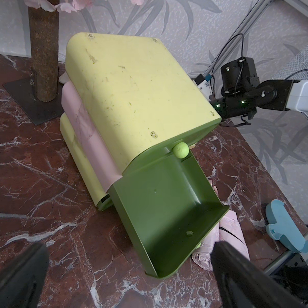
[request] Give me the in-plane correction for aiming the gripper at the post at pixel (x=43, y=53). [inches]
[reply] Left 6.8 inches and up 3.9 inches.
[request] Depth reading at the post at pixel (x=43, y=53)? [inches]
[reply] 13.7 inches.
